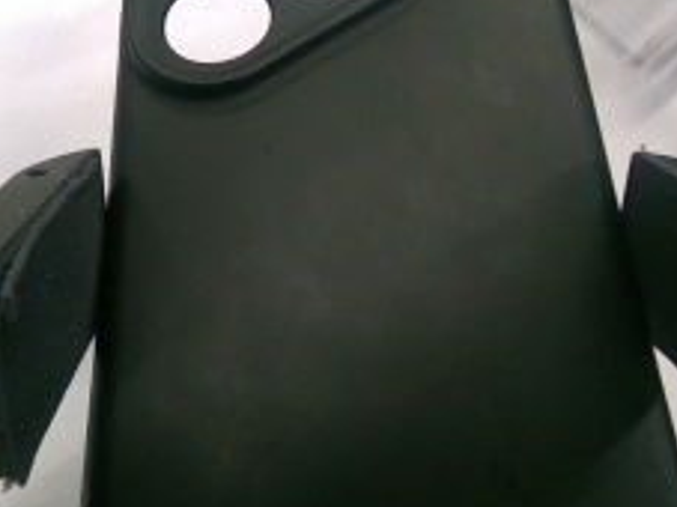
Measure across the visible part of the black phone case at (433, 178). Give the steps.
Actual span ≈ 7.3 cm
Opposite edges: (114, 178), (609, 178)
Apparent span = 609 - 114 = 495 px
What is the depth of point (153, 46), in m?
0.104
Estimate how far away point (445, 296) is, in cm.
8.8
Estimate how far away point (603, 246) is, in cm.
8.9
